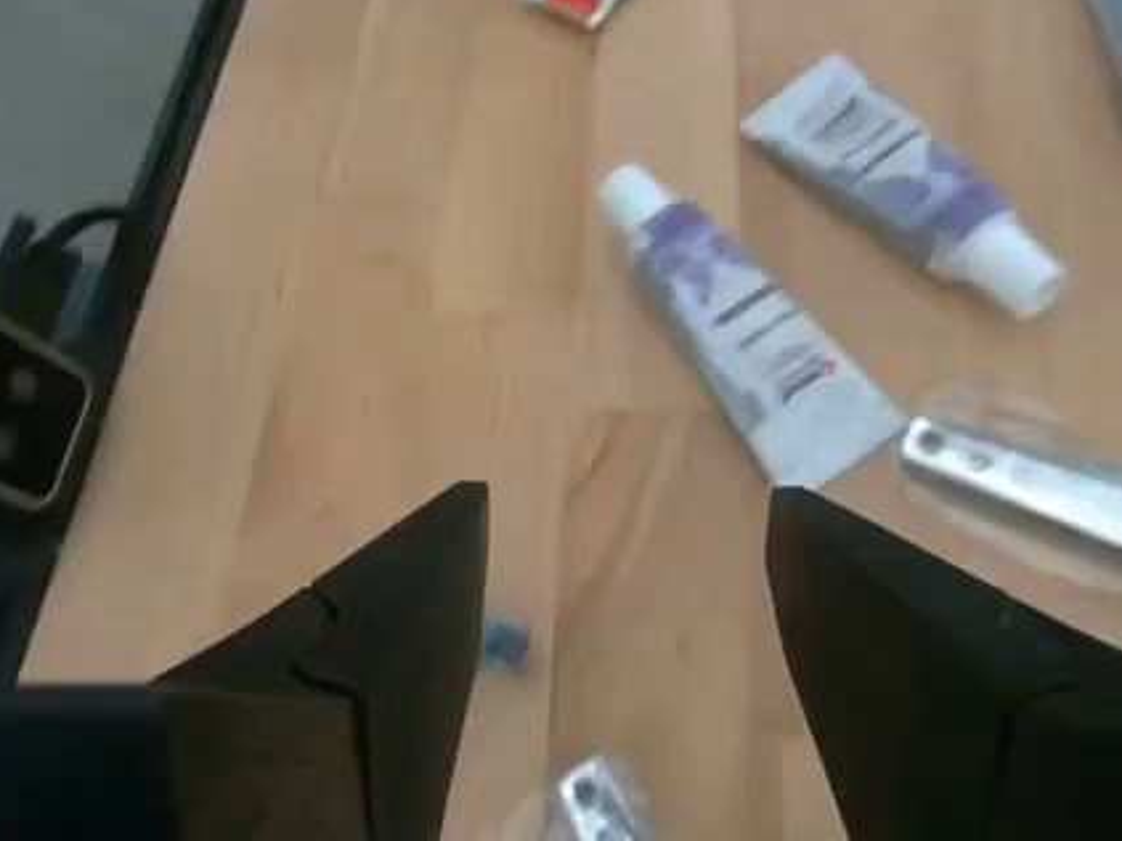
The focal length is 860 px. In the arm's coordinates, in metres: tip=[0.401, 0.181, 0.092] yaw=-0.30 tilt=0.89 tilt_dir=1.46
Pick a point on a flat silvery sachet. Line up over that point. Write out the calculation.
Flat silvery sachet: at (1110, 516)
Spot straight below the gripper: (712, 664)
Gap right in the image ≈ 0.088 m
Gap up in the image ≈ 0.026 m
Image right, in the arm's axes = (cos(yaw), sin(yaw)) = (cos(-0.30), sin(-0.30)) = (0.955, -0.296)
Image up, in the arm's axes = (-sin(yaw), cos(yaw)) = (0.296, 0.955)
Move = gap right * image right + gap up * image up = 0.088 * (0.955, -0.296) + 0.026 * (0.296, 0.955) = (0.092, -0.001) m
Target = tip + move = (0.401, 0.181) + (0.092, -0.001) = (0.493, 0.180) m
Distance to move = sqrt(0.092^2 + (-0.001)^2) = 0.092 m
Lined up before moving (within 0.02 m)? 0.092 >= 0.02, so no
